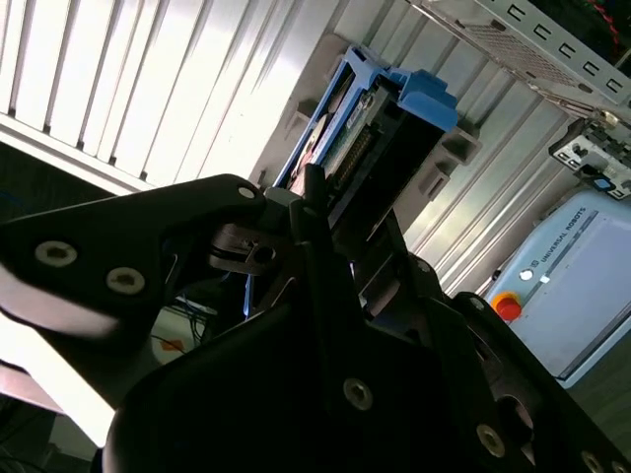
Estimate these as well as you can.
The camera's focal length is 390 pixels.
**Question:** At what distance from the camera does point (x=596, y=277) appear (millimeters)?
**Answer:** roughly 512 millimeters

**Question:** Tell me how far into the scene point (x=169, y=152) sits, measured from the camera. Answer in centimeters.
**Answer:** roughly 47.1 centimeters

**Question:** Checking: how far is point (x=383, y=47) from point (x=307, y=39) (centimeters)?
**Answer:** roughly 8.0 centimeters

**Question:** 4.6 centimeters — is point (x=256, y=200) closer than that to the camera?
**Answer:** no

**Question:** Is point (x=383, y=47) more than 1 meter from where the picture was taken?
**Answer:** no

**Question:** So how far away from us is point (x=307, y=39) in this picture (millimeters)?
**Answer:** roughly 406 millimeters

